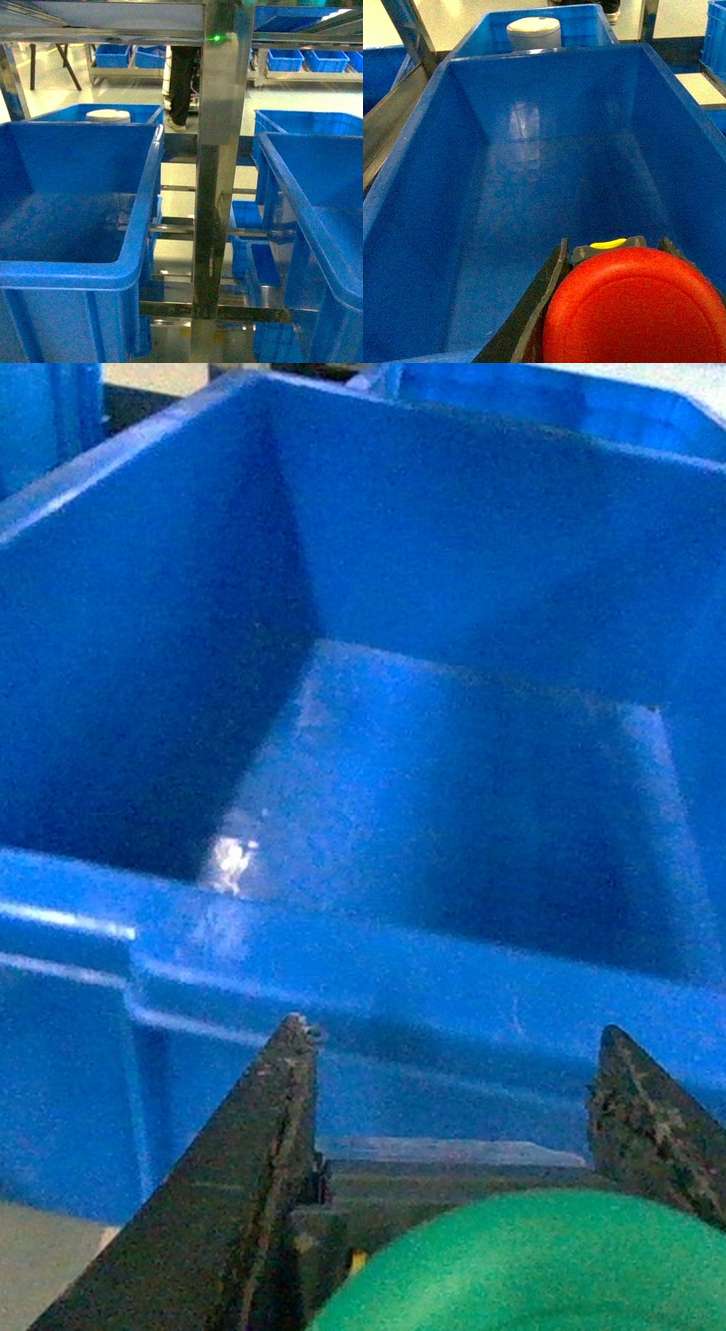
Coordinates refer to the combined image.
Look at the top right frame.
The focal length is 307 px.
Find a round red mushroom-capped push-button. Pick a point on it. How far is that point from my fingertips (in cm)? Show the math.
Where the fingertips would meet: at (612, 256), depth ≈ 10.0 cm
Round red mushroom-capped push-button: at (639, 310), depth ≈ 6.1 cm
Forward = object depth − fingertip depth = 6.1 − 10.0 = -3.9 cm
Right of the fingertips ≈ 0.2 cm
Down from the fingertips ≈ 0.2 cm
Distance = √(forward² + right² + down²) = √((-3.9)² + 0.2² + 0.2²) = 3.9 cm
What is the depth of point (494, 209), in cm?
49.3
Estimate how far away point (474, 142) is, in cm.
55.7
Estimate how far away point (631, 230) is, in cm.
45.6
